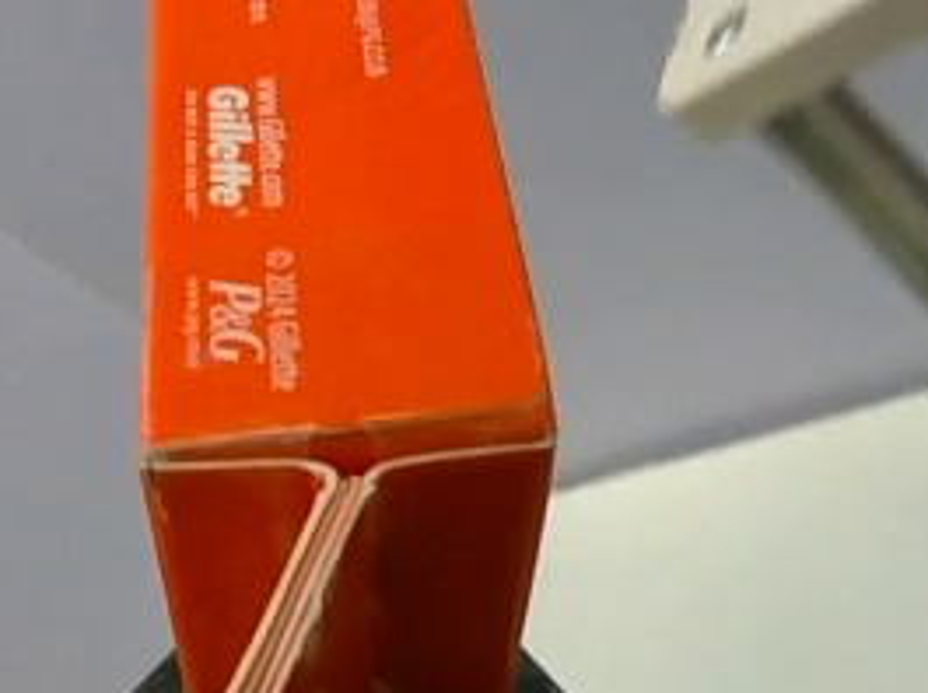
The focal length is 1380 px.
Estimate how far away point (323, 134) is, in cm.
9.4
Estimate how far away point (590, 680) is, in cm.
79.9
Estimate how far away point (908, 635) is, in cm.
64.1
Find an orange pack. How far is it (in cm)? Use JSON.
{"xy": [344, 414], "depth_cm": 8.0}
